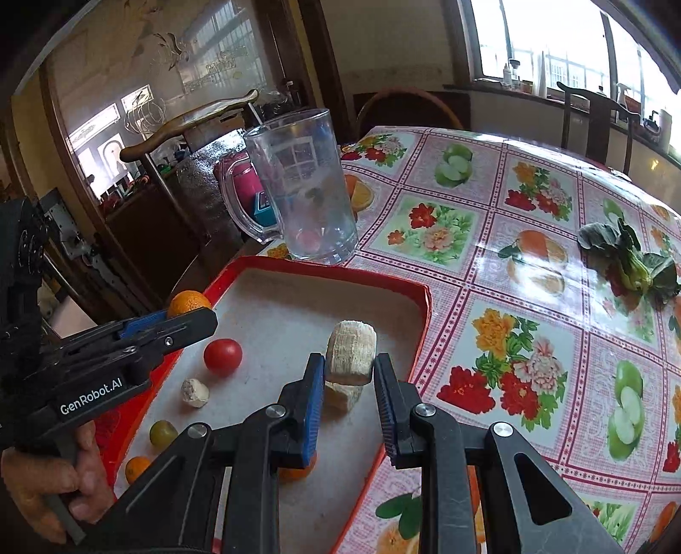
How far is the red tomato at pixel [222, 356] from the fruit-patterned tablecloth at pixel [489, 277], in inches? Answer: approx 9.4 inches
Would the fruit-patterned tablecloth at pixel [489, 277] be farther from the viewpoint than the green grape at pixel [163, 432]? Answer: yes
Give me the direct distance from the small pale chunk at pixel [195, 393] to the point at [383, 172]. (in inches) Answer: They're about 13.1 inches apart.
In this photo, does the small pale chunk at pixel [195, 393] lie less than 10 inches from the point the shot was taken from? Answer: yes
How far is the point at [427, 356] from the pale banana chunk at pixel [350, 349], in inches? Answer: ~3.6 inches
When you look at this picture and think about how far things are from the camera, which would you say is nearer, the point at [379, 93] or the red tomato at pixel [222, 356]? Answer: That's the red tomato at pixel [222, 356].
